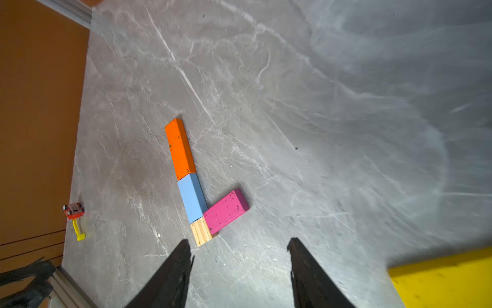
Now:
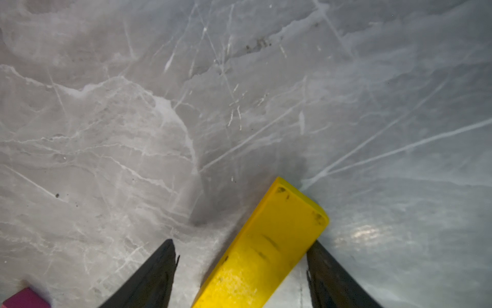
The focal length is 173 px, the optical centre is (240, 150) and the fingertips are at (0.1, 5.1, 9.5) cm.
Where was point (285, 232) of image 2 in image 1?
out of view
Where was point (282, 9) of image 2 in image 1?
out of view
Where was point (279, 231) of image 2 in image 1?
out of view
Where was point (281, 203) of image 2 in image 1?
out of view
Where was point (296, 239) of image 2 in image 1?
out of view
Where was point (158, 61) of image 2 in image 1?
[448, 103]
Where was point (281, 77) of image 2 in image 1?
out of view
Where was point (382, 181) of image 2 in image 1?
out of view
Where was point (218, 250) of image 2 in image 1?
[424, 253]
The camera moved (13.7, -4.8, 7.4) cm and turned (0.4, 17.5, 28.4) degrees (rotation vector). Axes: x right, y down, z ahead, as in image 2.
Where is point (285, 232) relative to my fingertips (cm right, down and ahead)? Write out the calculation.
In image 1: out of view, so can't triangulate
Estimated depth ≈ 8.4 cm
Right of the camera ≈ 2.2 cm
Down from the camera ≈ 3.8 cm
Offset = (right, down, depth) − fingertips = (2.2, 3.8, 8.4) − (0.1, 5.1, 9.5) = (2.1, -1.3, -1.1) cm
Between the fingers? maybe
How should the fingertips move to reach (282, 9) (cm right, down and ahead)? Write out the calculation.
In image 1: out of view, so can't triangulate
Estimated depth ≈ 9.1 cm
Right of the camera ≈ 2.2 cm
Down from the camera ≈ -6.9 cm
Offset = (right, down, depth) − fingertips = (2.2, -6.9, 9.1) − (0.1, 5.1, 9.5) = (2.1, -12.0, -0.4) cm
Between the fingers? no
